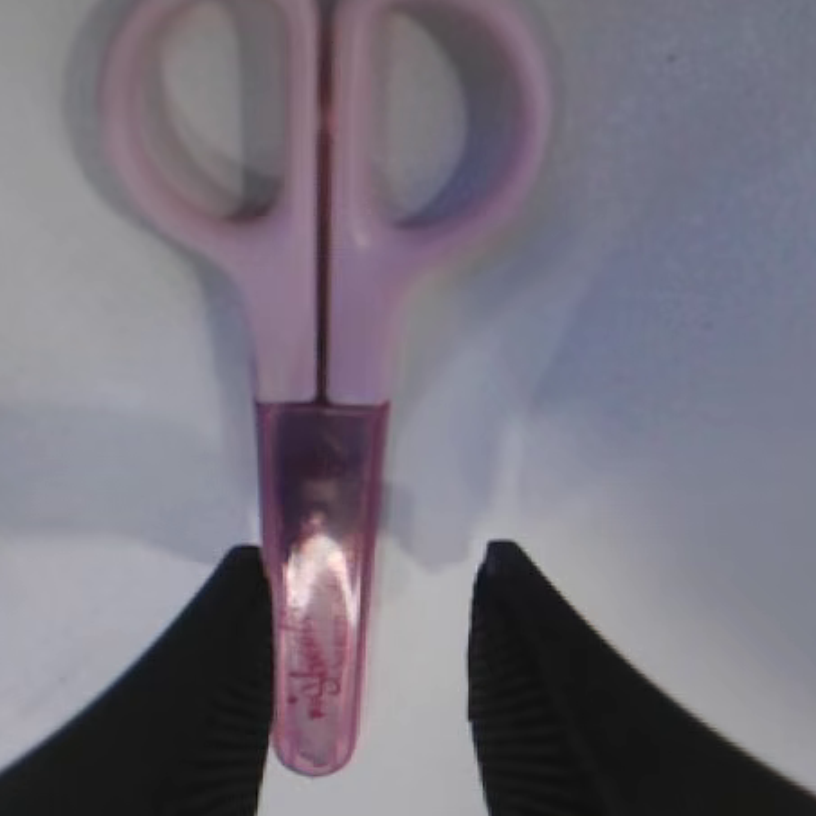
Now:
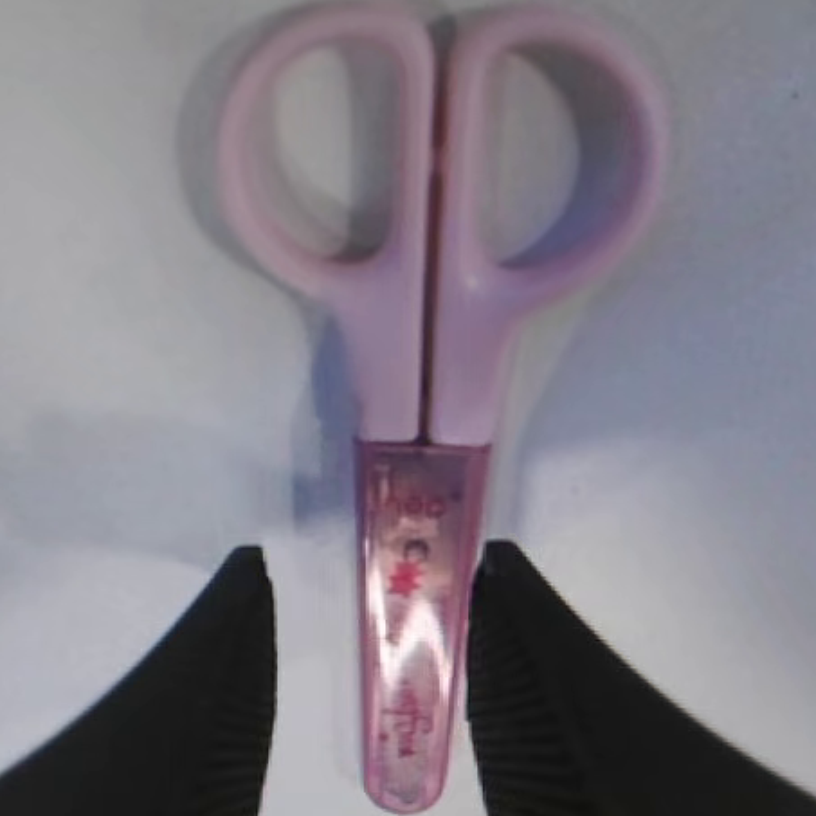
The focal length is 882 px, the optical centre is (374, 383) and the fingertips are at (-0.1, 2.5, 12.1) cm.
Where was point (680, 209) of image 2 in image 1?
[563, 174]
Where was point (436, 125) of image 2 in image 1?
[322, 83]
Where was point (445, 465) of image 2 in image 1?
[344, 426]
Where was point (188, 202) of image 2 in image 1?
[78, 163]
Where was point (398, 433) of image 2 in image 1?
[297, 393]
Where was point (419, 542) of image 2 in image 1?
[322, 503]
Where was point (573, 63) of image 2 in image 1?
[456, 23]
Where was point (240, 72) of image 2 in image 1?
[121, 29]
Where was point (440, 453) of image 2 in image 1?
[339, 413]
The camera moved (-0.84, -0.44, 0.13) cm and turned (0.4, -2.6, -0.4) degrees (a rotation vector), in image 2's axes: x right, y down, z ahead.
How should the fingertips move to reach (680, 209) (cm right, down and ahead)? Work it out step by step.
Same point in image 1: (563, 174)
Lens distortion: small
Without the rotation = (563, 174) rotated by (-0.4, 2.6, 0.4) degrees = (606, 180)
Disparity in x = 606 - 680 = -74 px
Pixels from centre = 606 - 374 = 232 px
Depth = (focal length · move right - pixels from centre · move ahead) / disparity = (882 · (-0.84) - 232 · 0.13) / (-74) = (-740.88 - 30.16) / (-74) = -771.04 / (-74) = 10.4 cm
Right of the camera = (x - centre x) · depth / focal length = (680 - 374) · 10.4 / 882 = 3.6 cm
Down from the camera = (y - centre y) · depth / focal length = (209 - 383) · 10.4 / 882 = -2.1 cm
From the fingertips = (right, down, depth) - fingertips = (3.6, -2.1, 10.4) - (-0.1, 2.5, 12.1) = (3.7, -4.6, -1.7) cm
Between the fingers? no
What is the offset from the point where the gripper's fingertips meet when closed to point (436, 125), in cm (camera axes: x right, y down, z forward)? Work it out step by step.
Same point in image 1: (322, 83)
Lens distortion: small
Without the rotation = (322, 83) rotated by (-0.4, 2.6, 0.4) degrees = (364, 90)
Disparity in x = 364 - 436 = -72 px
Pixels from centre = 364 - 374 = -10 px
Depth = (focal length · move right - pixels from centre · move ahead) / disparity = (882 · (-0.84) - (-10) · 0.13) / (-72) = (-740.88 - (-1.3)) / (-72) = -739.58 / (-72) = 10.3 cm
Right of the camera = (x - centre x) · depth / focal length = (436 - 374) · 10.3 / 882 = 0.7 cm
Down from the camera = (y - centre y) · depth / focal length = (125 - 383) · 10.3 / 882 = -3.0 cm
From the fingertips = (right, down, depth) - fingertips = (0.7, -3.0, 10.3) - (-0.1, 2.5, 12.1) = (0.8, -5.5, -1.8) cm
Between the fingers? no
